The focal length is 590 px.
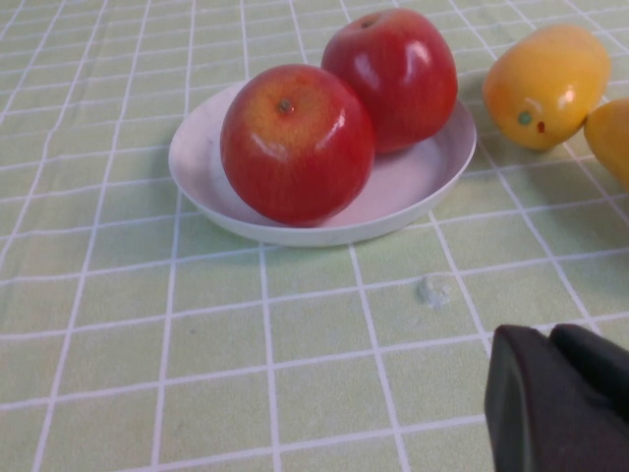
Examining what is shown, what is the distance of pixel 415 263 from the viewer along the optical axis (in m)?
0.304

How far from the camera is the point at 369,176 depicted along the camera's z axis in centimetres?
31.4

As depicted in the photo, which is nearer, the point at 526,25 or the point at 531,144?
the point at 531,144

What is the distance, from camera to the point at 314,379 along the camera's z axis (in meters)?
0.259

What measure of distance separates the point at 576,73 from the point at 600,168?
0.058 meters

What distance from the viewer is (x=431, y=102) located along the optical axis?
0.325m

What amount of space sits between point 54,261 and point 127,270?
1.79 inches

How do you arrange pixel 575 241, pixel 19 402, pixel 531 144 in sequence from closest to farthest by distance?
pixel 19 402 < pixel 575 241 < pixel 531 144

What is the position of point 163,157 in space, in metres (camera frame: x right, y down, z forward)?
(-0.099, -0.058, 0.400)

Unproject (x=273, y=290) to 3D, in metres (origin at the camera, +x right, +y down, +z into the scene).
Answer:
(-0.019, 0.024, 0.300)

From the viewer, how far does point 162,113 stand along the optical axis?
0.445 m

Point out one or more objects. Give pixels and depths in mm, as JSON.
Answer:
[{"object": "white plate", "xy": [393, 192], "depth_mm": 345}]

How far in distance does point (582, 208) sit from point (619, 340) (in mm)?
88

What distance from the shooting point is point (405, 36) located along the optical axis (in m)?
0.312

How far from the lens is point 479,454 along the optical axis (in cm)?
22.7

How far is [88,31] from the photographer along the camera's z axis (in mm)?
579

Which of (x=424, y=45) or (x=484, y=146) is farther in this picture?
(x=484, y=146)

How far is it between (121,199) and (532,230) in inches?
9.50
